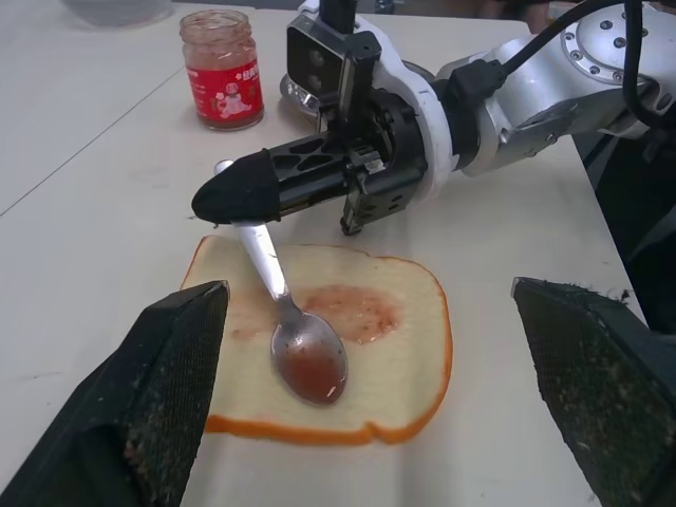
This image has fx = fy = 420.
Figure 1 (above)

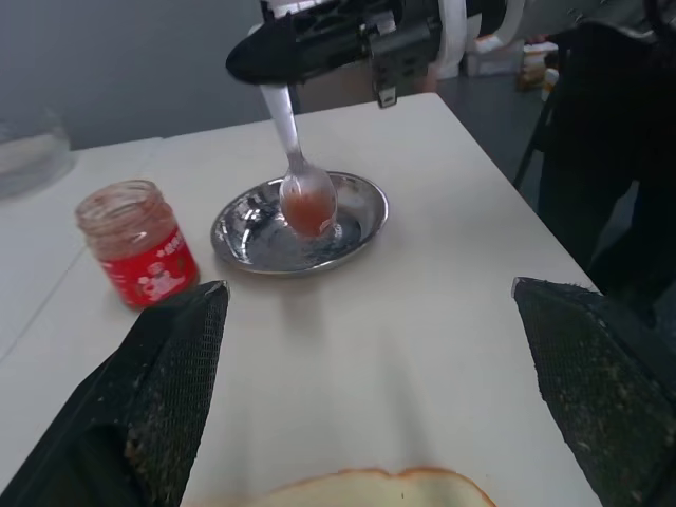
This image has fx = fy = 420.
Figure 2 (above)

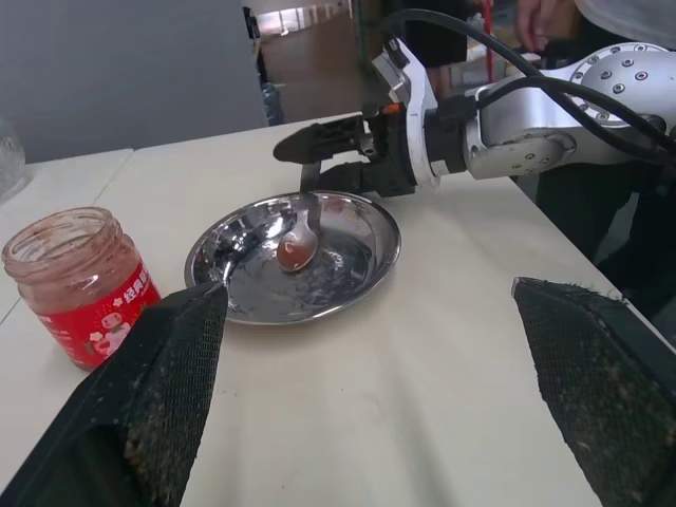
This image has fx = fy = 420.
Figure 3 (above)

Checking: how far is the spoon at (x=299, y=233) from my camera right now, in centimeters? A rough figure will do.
31 cm
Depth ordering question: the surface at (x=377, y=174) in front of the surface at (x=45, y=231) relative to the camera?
no
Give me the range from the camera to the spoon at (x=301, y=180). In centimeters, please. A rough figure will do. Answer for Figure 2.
24 cm
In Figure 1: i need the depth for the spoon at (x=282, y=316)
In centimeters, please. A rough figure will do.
20 cm
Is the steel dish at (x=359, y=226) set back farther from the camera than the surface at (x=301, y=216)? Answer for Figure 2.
yes
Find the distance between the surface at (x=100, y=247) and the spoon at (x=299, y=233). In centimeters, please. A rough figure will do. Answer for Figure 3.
14 cm
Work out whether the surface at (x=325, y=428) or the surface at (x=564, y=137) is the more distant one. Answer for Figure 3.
the surface at (x=564, y=137)
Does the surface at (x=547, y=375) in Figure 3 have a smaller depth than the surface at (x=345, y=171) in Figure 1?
yes
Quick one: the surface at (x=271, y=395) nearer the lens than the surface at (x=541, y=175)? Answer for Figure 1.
yes
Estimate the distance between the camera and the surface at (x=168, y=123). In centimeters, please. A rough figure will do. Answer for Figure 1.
36 cm
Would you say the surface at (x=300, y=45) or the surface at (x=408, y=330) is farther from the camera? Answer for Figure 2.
the surface at (x=408, y=330)
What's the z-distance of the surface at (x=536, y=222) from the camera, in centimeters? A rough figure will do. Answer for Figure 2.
32 cm
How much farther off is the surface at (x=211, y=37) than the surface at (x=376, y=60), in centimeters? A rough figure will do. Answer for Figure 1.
12 cm
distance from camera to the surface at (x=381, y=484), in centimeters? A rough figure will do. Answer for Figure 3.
17 cm
